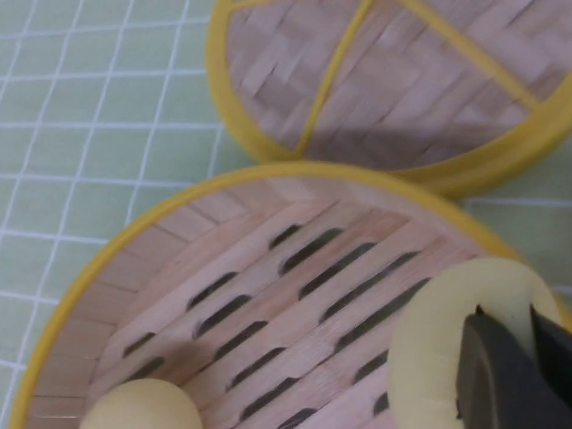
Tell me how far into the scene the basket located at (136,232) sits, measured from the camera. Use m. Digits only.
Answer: 0.241
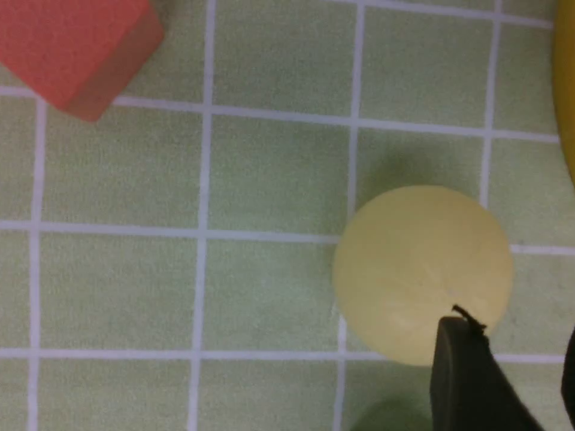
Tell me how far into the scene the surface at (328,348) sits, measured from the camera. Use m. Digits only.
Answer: 0.188
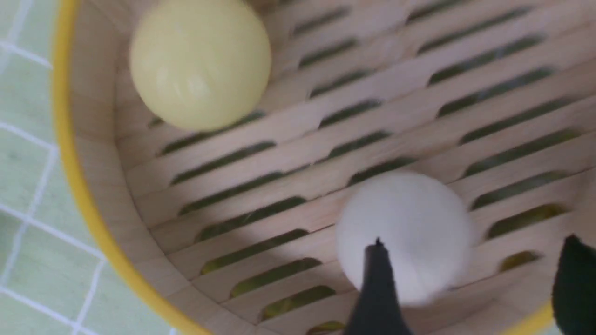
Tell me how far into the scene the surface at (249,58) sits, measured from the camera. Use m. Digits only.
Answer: 0.168
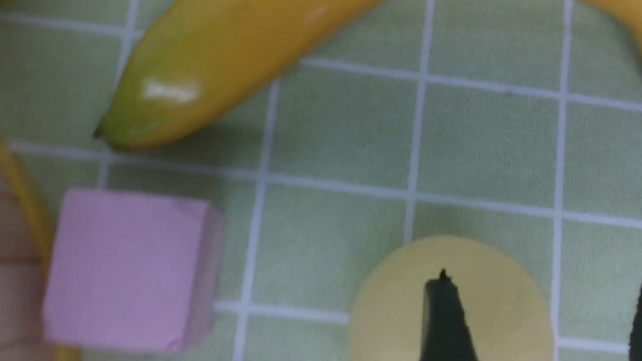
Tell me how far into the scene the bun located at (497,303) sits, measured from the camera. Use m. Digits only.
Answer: 0.146
